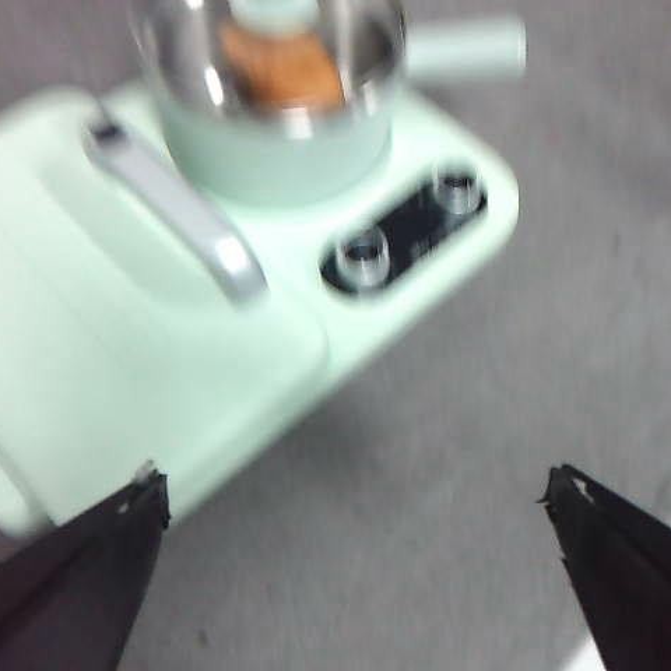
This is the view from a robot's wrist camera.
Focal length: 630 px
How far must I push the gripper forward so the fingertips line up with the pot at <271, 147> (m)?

0.255 meters forward.

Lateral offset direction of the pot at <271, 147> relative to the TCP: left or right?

Left.

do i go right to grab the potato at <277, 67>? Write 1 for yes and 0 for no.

0

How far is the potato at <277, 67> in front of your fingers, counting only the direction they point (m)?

Roughly 0.299 meters.

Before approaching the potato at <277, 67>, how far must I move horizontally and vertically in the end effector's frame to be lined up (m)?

0.049 meters left / 0.088 meters up.

